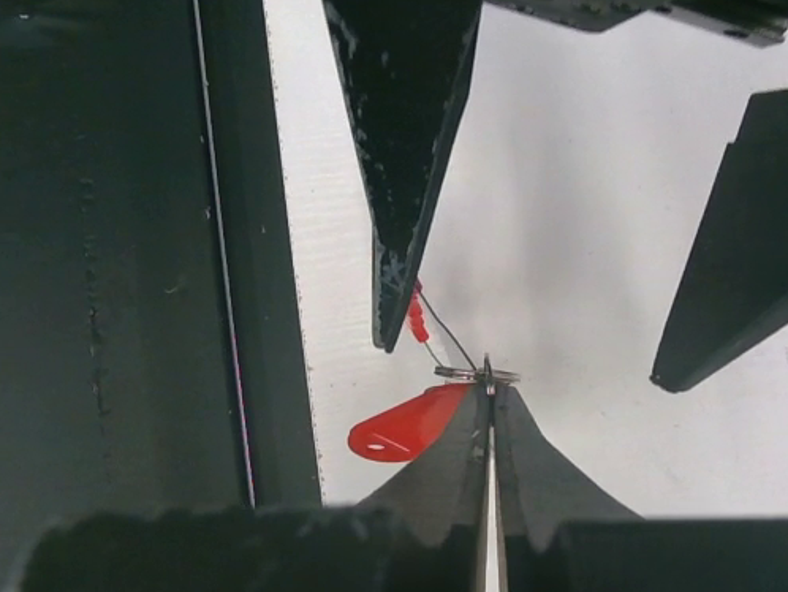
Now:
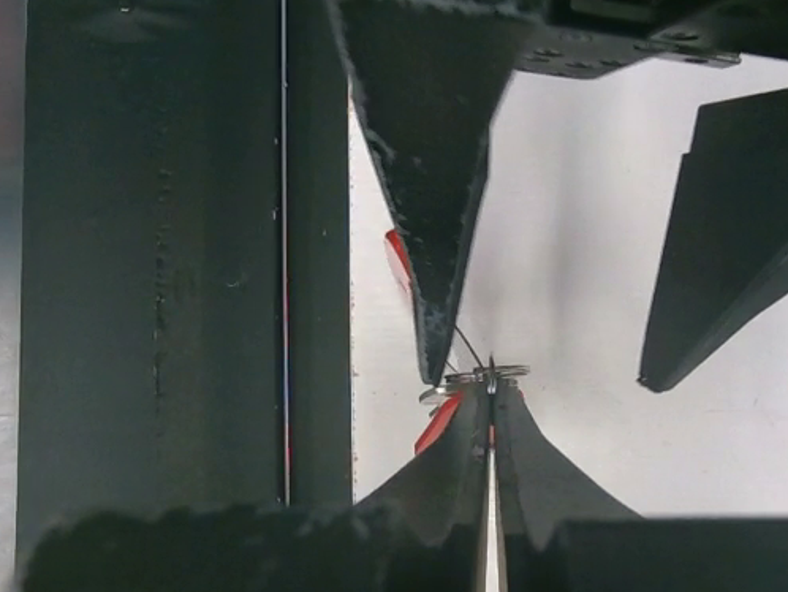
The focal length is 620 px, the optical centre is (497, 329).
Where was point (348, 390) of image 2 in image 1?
[305, 386]
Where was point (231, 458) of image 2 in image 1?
[188, 470]
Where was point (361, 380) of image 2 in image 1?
[317, 374]
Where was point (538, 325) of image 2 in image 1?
[492, 298]
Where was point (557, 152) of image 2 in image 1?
[491, 125]
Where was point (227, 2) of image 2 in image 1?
[135, 2]
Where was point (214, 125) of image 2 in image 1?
[134, 129]
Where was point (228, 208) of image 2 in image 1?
[158, 211]
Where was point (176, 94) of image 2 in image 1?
[90, 99]
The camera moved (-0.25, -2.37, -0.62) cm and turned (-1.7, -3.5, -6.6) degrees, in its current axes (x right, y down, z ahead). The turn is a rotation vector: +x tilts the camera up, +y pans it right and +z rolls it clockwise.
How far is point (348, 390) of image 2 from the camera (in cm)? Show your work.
Match in image 1: (305, 386)
Lens distortion: small
Corrected for the turn = (305, 386) rotated by (1.7, 3.5, 6.6) degrees = (342, 347)
Shift in y = 347 - 390 = -43 px
Pixels from centre = 347 - 329 = 18 px
Depth = (focal length · move down - pixels from centre · move ahead) / shift = (620 · (-2.37) - 18 · (-0.62)) / (-43) = (-1469.4 - (-11.16)) / (-43) = -1458.24 / (-43) = 33.9 cm
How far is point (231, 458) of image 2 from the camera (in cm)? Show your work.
Match in image 1: (188, 470)
Lens distortion: small
Corrected for the turn = (188, 470) rotated by (1.7, 3.5, 6.6) degrees = (223, 414)
Shift in y = 414 - 458 = -44 px
Pixels from centre = 414 - 329 = 85 px
Depth = (focal length · move down - pixels from centre · move ahead) / shift = (620 · (-2.37) - 85 · (-0.62)) / (-44) = (-1469.4 - (-52.7)) / (-44) = -1416.7 / (-44) = 32.2 cm
